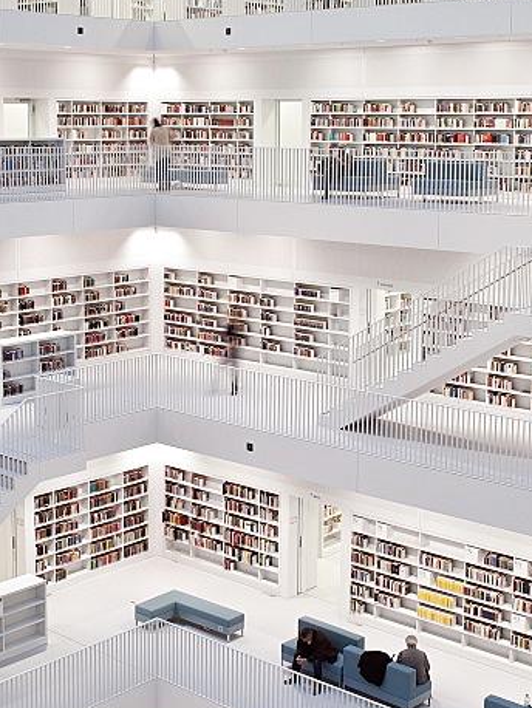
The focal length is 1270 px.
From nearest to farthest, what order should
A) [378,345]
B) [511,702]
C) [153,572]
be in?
[511,702] < [378,345] < [153,572]

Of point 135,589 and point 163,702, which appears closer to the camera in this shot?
point 163,702

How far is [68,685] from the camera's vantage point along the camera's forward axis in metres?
13.2

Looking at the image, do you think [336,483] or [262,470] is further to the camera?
[262,470]

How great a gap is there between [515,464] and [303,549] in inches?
175

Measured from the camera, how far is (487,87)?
54.8 feet

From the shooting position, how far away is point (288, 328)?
18.7m

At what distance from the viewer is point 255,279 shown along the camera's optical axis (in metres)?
18.9

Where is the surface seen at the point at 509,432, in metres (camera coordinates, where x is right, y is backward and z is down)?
(2.87, -15.29, 0.93)

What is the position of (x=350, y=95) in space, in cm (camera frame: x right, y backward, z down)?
(117, -1818, -363)

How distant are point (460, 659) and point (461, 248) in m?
4.96

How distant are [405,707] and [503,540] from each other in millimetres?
2822

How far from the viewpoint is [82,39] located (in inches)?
696

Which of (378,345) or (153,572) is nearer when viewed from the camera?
(378,345)

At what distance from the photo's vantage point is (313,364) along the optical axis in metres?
18.3

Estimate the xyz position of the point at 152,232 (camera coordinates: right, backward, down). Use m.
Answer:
(-1.78, -19.81, -1.89)

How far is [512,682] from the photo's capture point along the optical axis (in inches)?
585

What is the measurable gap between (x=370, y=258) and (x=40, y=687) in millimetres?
7660

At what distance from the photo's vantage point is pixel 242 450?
15.6 metres

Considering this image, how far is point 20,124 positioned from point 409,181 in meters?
6.00

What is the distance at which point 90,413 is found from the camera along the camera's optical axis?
613 inches

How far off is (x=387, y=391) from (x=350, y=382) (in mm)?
868

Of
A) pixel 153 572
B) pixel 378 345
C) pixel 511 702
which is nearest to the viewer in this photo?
pixel 511 702
